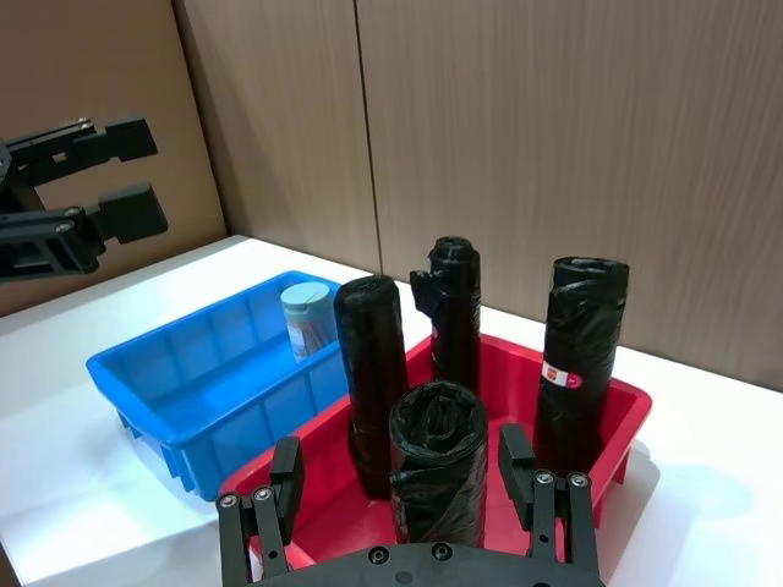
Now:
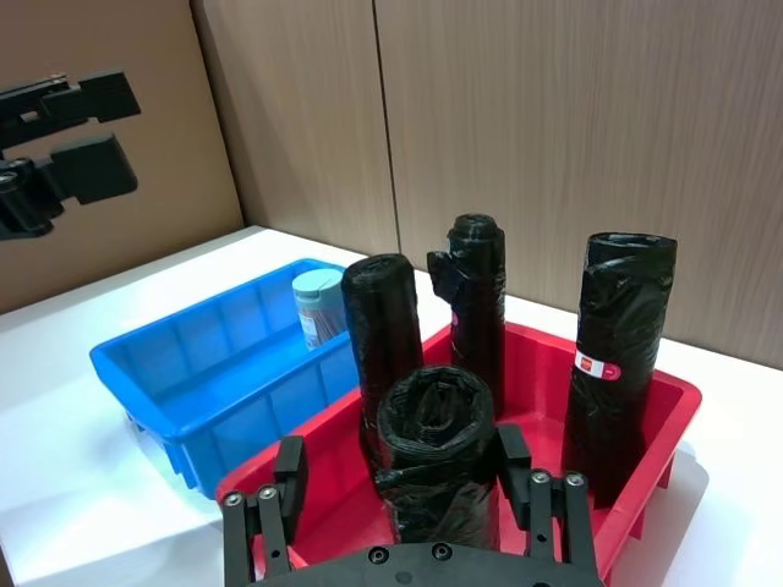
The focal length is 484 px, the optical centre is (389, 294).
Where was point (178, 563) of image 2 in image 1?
[177, 562]
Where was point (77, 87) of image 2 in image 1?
[103, 131]
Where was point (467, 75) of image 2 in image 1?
[446, 100]
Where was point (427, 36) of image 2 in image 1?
[408, 62]
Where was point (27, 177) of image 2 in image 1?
[80, 224]
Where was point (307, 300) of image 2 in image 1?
[295, 312]
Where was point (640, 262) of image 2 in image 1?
[598, 285]
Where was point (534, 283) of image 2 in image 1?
[506, 293]
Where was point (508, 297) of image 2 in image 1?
[483, 309]
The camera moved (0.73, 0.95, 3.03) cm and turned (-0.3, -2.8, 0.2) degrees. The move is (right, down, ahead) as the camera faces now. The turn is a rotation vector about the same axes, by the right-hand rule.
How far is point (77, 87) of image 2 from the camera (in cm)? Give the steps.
Same point in image 1: (103, 131)
Lens distortion: small
With the camera's turn undone = (103, 131) rotated by (0.3, 2.8, -0.2) degrees = (133, 134)
Disparity in x = 133 - 77 = 56 px
Pixels from centre = 133 - 389 = -256 px
Depth = (focal length · move right - pixels from centre · move ahead) / disparity = (484 · 0.73 - (-256) · 3.03) / 56 = (353.32 - (-775.68)) / 56 = 1129 / 56 = 20.2 cm
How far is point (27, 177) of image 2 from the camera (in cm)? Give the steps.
Same point in image 1: (80, 224)
Lens distortion: small
With the camera's turn undone = (80, 224) rotated by (0.3, 2.8, -0.2) degrees = (112, 224)
Disparity in x = 112 - 27 = 85 px
Pixels from centre = 112 - 389 = -277 px
Depth = (focal length · move right - pixels from centre · move ahead) / disparity = (484 · 0.73 - (-277) · 3.03) / 85 = (353.32 - (-839.31)) / 85 = 1192.63 / 85 = 14.0 cm
